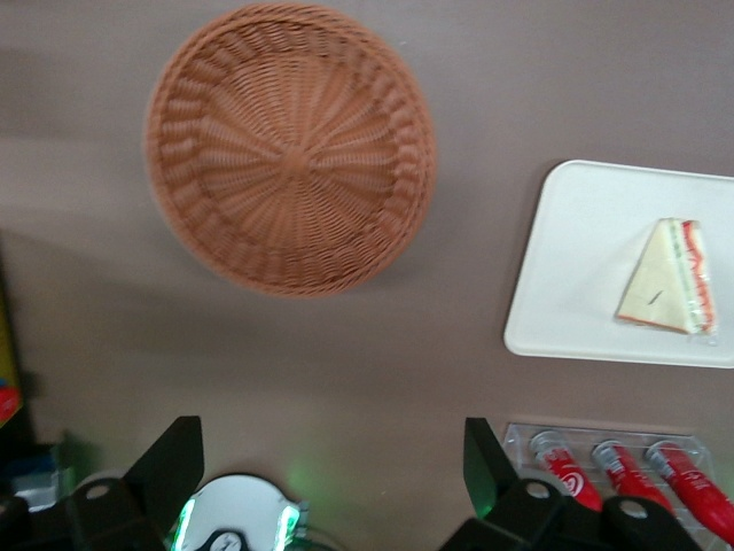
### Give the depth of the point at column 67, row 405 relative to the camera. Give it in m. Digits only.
0.629

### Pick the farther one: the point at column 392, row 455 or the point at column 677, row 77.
point at column 392, row 455

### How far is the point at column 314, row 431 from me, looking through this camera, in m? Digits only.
0.667

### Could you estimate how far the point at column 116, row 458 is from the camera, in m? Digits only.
0.672

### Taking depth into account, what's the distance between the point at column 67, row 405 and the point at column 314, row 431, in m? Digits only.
0.354

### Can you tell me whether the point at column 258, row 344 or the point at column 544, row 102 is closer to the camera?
point at column 544, row 102

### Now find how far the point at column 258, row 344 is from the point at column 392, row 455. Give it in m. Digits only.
0.278

